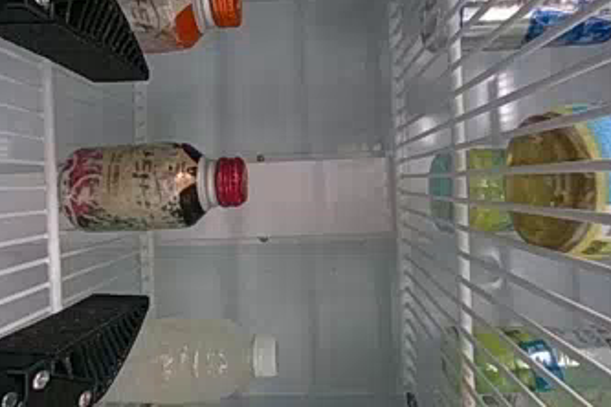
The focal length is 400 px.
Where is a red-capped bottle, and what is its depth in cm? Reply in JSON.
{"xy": [149, 186], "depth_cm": 27.6}
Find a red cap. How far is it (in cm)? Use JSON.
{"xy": [230, 165], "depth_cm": 29.1}
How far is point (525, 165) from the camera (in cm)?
17.1
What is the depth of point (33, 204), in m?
0.277
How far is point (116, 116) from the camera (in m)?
0.410
